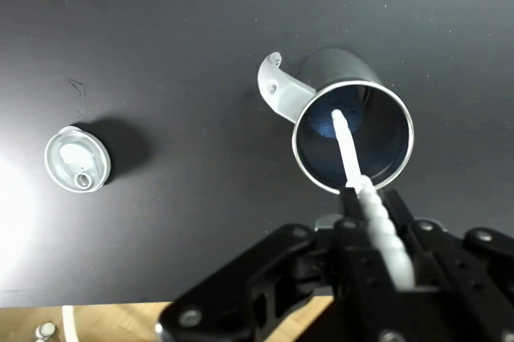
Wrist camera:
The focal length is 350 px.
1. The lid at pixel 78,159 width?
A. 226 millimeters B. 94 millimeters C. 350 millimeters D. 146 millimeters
B. 94 millimeters
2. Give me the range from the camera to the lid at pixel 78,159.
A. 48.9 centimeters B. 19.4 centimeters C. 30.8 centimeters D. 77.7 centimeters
A. 48.9 centimeters
